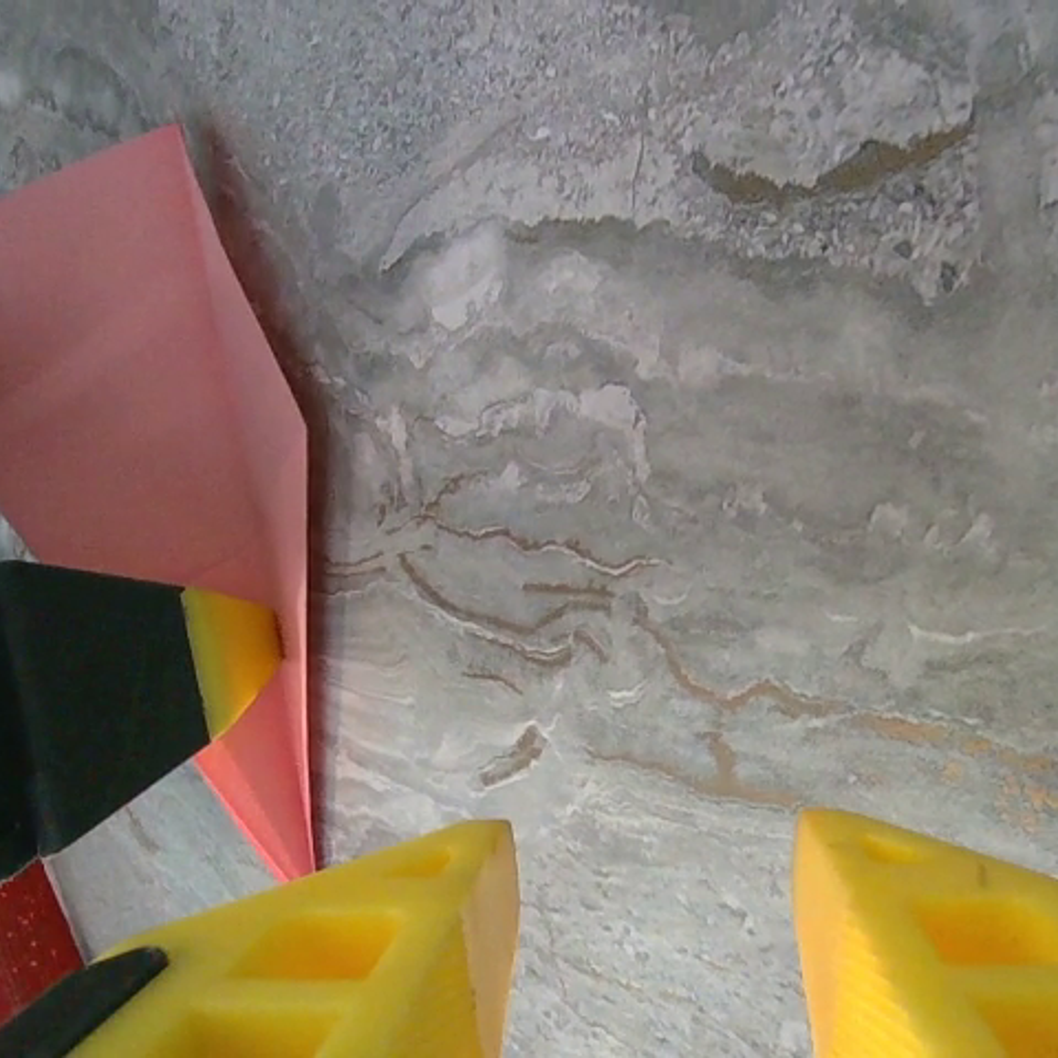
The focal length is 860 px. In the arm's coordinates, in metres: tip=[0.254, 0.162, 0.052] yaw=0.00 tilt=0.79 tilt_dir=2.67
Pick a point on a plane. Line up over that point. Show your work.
Plane: at (117, 375)
Going straight down, the gripper lands at: (836, 753)
Gap right in the picture ≈ -0.213 m
Gap up in the picture ≈ 0.064 m
Picture right, in the arm's axes = (cos(yaw), sin(yaw)) = (cos(0.00), sin(0.00)) = (1.000, 0.000)
Picture up, in the arm's axes = (-sin(yaw), cos(yaw)) = (0.000, 1.000)
Move = gap right × picture right + gap up × picture up = -0.213 × (1.000, 0.000) + 0.064 × (0.000, 1.000) = (-0.213, 0.064) m
New position = tip + move = (0.254, 0.162) + (-0.213, 0.064) = (0.041, 0.226) m
Distance to move = √((-0.213)² + 0.064²) = 0.222 m
Lined up to begin with (within 0.02 m)? 0.222 ≥ 0.02, so no
